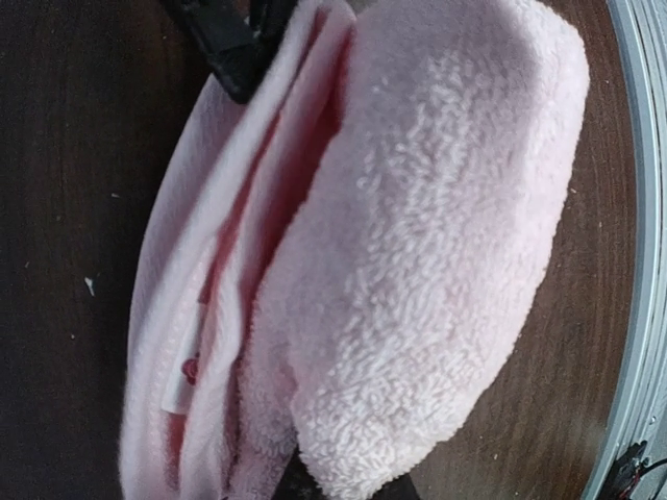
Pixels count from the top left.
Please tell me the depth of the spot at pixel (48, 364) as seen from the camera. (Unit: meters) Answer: The distance between the lens and the spot at pixel (48, 364) is 0.081 m.
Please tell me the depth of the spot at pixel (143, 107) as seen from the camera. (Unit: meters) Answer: The distance between the lens and the spot at pixel (143, 107) is 0.082 m.
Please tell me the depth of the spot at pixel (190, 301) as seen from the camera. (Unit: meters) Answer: The distance between the lens and the spot at pixel (190, 301) is 0.077 m.
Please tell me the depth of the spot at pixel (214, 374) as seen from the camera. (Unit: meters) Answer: The distance between the lens and the spot at pixel (214, 374) is 0.076 m.
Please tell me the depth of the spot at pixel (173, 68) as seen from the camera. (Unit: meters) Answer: The distance between the lens and the spot at pixel (173, 68) is 0.083 m.
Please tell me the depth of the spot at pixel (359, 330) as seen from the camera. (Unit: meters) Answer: The distance between the lens and the spot at pixel (359, 330) is 0.051 m.
